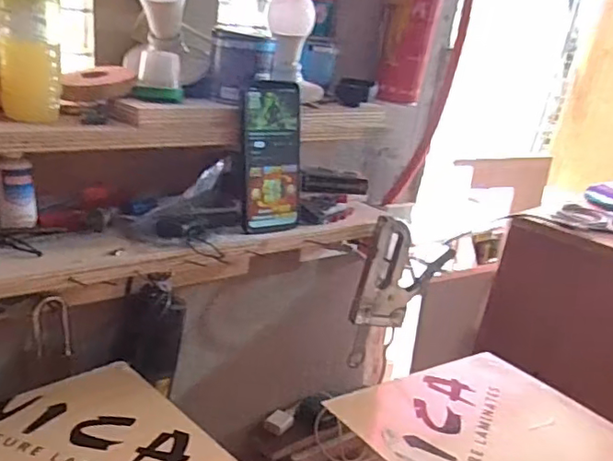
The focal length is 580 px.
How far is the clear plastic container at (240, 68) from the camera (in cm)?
65.3
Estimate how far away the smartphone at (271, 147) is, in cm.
65.9
